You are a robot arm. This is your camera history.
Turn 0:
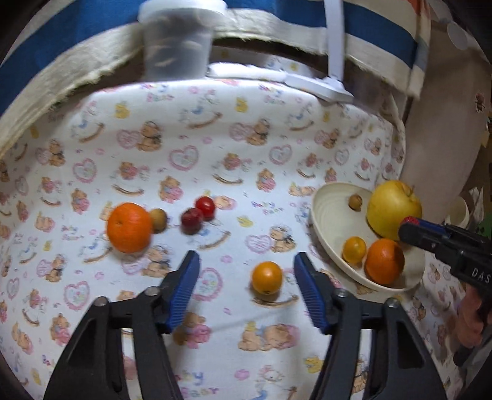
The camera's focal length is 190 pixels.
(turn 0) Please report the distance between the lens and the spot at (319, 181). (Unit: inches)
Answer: ~12.1 in
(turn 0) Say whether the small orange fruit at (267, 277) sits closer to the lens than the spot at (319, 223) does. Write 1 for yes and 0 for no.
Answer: 1
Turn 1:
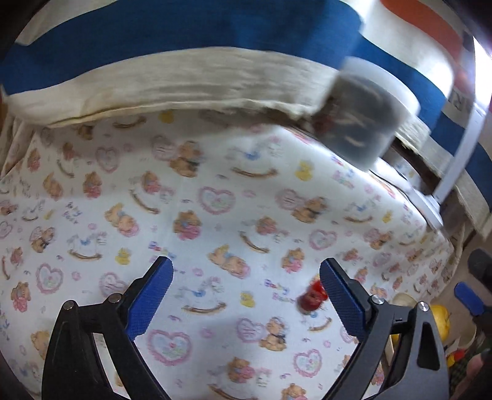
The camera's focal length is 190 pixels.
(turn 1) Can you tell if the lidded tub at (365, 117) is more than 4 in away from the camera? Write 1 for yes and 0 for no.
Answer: 1
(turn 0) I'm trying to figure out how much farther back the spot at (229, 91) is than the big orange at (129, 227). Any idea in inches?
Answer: ~1.3 in
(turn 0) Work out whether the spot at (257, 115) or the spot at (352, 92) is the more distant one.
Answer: The spot at (352, 92)
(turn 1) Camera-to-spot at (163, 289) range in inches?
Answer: ~3.7 in
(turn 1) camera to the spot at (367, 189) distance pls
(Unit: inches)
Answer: ~6.6 in
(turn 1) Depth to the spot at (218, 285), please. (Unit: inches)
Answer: ~6.9 in
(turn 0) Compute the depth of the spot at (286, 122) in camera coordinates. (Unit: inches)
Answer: ~8.9 in
